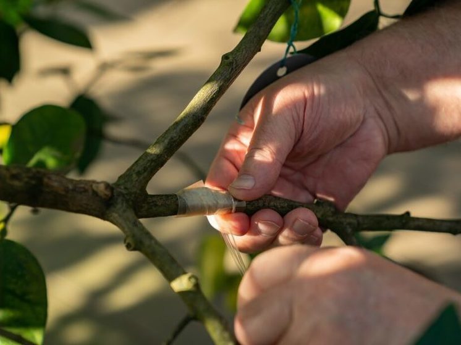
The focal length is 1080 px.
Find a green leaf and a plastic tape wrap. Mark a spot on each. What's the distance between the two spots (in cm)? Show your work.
Green leaf: at (46, 139), depth ≈ 85.6 cm
Plastic tape wrap: at (207, 202), depth ≈ 78.8 cm
Difference in the image plane ≈ 13.8 cm
Depth difference = 85.6 − 78.8 = 6.8 cm
Straight-line distance = √(difference in the image plane² + depth difference²) = √(13.8² + 6.8²) = 15.4 cm
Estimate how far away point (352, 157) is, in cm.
97.6
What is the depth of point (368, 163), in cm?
98.2
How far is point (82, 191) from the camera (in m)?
0.685
